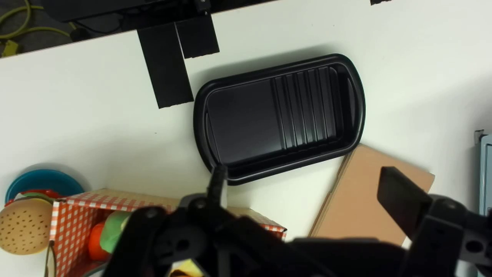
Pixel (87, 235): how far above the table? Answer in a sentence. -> Its height is 4cm.
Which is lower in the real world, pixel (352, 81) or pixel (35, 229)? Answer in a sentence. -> It's pixel (352, 81).
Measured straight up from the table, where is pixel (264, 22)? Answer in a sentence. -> Its height is 0cm.
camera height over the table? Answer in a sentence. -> It's 41cm up.
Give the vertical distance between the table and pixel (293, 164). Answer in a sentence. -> It's 3cm up.
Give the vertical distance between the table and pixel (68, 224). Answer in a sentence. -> It's 8cm up.
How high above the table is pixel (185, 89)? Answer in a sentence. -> It's 0cm up.
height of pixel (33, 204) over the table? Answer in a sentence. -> Its height is 6cm.
